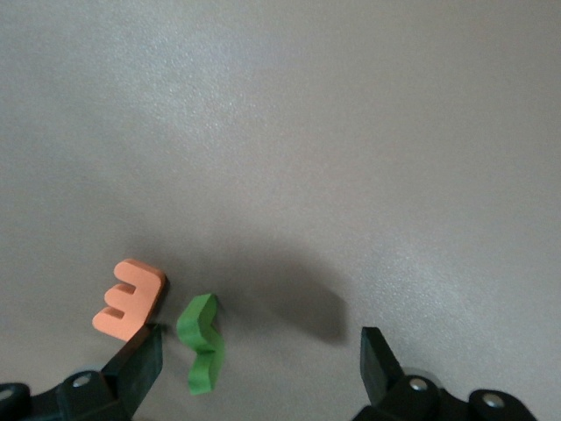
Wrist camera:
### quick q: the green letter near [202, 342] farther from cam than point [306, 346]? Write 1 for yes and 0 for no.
0

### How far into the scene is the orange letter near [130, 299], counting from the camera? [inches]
It's 5.8 inches away.

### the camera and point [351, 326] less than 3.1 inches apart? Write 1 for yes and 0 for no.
0

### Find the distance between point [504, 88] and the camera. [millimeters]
158 millimeters from the camera.

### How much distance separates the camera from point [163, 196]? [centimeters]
Approximately 14.7 centimeters.

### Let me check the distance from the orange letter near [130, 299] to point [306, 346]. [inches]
It's about 3.2 inches.

